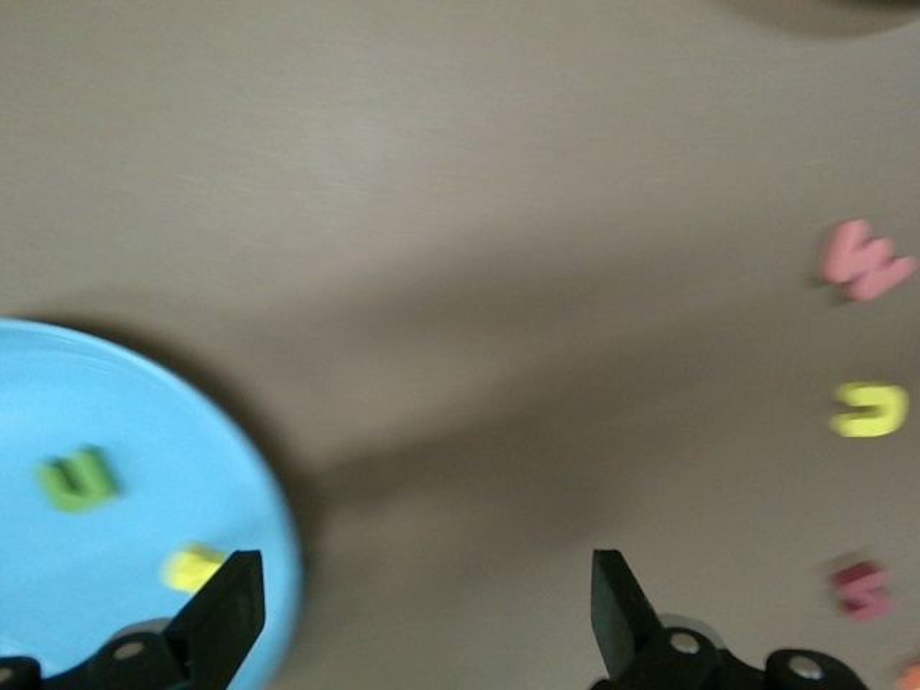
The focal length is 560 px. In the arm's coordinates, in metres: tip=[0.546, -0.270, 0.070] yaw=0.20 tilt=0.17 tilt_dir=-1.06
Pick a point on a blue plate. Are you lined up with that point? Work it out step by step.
Blue plate: at (81, 574)
Spot straight below the gripper: (430, 452)
Error right in the picture: about -0.150 m
Error up in the picture: about -0.047 m
Picture right, in the arm's axes = (cos(yaw), sin(yaw)) = (cos(0.20), sin(0.20)) = (0.980, 0.199)
Picture up, in the arm's axes = (-sin(yaw), cos(yaw)) = (-0.199, 0.980)
Move = error right * picture right + error up * picture up = -0.150 * (0.980, 0.199) + (-0.047) * (-0.199, 0.980) = (-0.138, -0.076) m
Goal = tip + move = (0.546, -0.270) + (-0.138, -0.076) = (0.408, -0.346) m
Length of the move = sqrt((-0.138)^2 + (-0.076)^2) = 0.158 m
Lined up (within 0.02 m)? 0.158 >= 0.02, so no
